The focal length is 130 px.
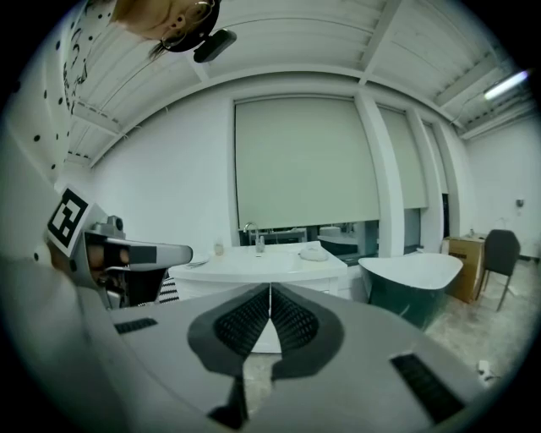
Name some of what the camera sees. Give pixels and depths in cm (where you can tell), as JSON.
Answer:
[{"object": "dark green bathtub", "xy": [415, 283]}, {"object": "cabinet", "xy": [254, 266], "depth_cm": 84.7}, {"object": "chair", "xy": [498, 254]}]

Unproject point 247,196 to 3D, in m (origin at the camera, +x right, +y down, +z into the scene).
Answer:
(-0.261, -0.210, 1.258)

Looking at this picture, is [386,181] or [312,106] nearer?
[386,181]

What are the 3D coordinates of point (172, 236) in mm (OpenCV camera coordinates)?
(-1041, 194, 1105)

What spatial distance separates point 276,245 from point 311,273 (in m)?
0.517

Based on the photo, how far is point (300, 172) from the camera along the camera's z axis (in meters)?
1.224

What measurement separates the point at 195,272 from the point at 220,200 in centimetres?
67.5

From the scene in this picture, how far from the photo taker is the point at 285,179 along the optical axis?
4.047 ft

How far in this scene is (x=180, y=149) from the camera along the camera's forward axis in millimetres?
1106

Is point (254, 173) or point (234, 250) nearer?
point (234, 250)

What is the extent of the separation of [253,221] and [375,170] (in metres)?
1.470

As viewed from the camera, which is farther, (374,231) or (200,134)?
(374,231)

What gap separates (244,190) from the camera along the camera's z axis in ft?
4.131

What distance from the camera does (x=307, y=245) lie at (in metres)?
1.016

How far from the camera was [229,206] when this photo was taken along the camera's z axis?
1104mm

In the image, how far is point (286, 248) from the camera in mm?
1023

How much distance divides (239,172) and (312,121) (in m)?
1.009

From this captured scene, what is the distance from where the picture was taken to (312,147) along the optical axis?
121.3 centimetres
